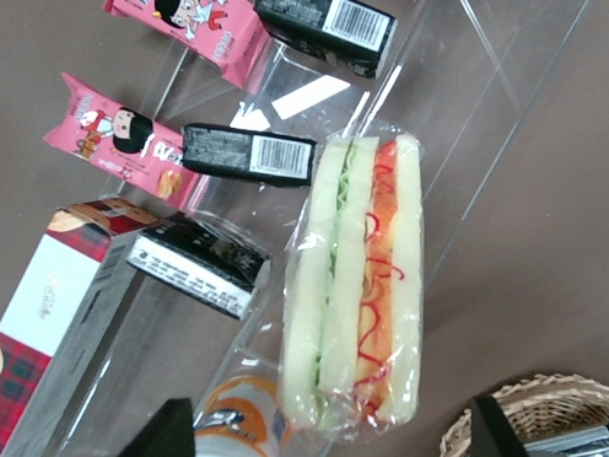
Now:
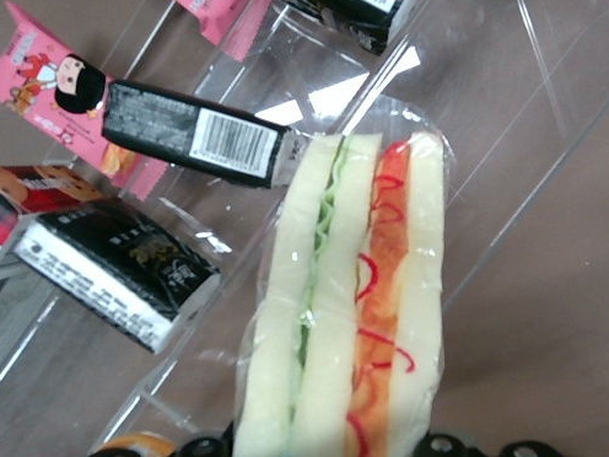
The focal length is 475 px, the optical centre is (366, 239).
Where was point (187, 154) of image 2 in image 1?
[247, 169]
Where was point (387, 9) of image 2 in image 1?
[376, 49]
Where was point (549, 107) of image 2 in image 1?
[500, 95]
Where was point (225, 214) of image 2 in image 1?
[252, 218]
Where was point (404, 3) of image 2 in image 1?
[387, 43]
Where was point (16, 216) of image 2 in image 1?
[109, 238]
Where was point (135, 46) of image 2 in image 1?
[161, 90]
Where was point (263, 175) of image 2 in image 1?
[304, 176]
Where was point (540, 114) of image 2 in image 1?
[494, 102]
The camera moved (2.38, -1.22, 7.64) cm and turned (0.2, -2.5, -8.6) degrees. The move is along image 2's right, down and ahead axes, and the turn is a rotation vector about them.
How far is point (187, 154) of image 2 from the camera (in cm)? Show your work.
Same point in image 1: (247, 169)
Lens distortion: small
With the camera's turn undone = (247, 169) rotated by (-0.2, 2.5, 8.6) degrees = (280, 156)
Disparity in x = 280 - 187 = 93 px
Pixels from centre = 280 - 366 = -86 px
Depth = (focal length × move right - pixels from centre × move ahead) / disparity = (475 × 2.38 - (-86) × 7.64) / 93 = (1130.5 - (-657.04)) / 93 = 1787.54 / 93 = 19.2 cm
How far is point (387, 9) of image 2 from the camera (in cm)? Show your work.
Same point in image 1: (376, 49)
Lens distortion: small
With the camera's turn undone = (376, 49) rotated by (-0.2, 2.5, 8.6) degrees = (425, 56)
Disparity in y = 56 - 9 = 47 px
Pixels from centre = 56 - 239 = -183 px
Depth = (focal length × move down - pixels from centre × move ahead) / disparity = (475 × (-1.22) - (-183) × 7.64) / 47 = (-579.5 - (-1398.12)) / 47 = 818.62 / 47 = 17.4 cm
